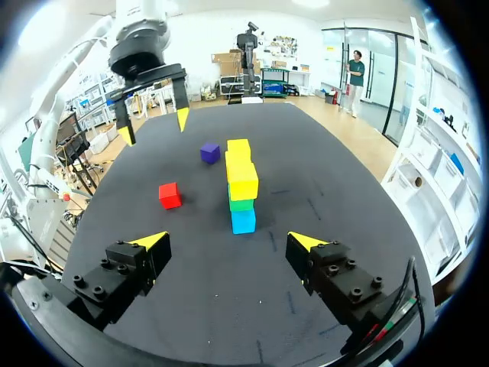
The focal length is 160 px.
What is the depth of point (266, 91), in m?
3.58
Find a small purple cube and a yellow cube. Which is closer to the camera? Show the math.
Small purple cube: at (209, 152), depth ~ 32.4 cm
Yellow cube: at (241, 175), depth ~ 17.2 cm
Depths: 17.2 < 32.4
Closer to the camera: yellow cube
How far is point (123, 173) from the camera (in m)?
0.34
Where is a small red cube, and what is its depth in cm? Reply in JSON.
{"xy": [170, 199], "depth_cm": 24.1}
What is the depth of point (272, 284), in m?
0.16
